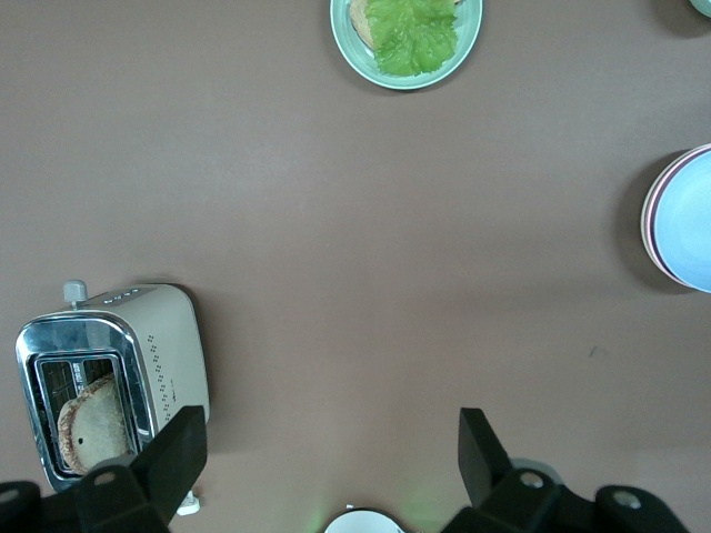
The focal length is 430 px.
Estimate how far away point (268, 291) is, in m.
0.66
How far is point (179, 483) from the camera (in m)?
0.13
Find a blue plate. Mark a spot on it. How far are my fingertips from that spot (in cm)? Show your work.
Where the fingertips would meet: pixel (332, 434), depth ≈ 16.4 cm
Blue plate: pixel (691, 218), depth ≈ 58.3 cm
Forward = object depth - fingertip depth = 58.3 - 16.4 = 41.9 cm
Right of the fingertips ≈ 46.5 cm
Down from the fingertips ≈ -13.5 cm
Distance = √(forward² + right² + down²) = √(41.9² + 46.5² + (-13.5)²) = 64.0 cm
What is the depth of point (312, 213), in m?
0.63
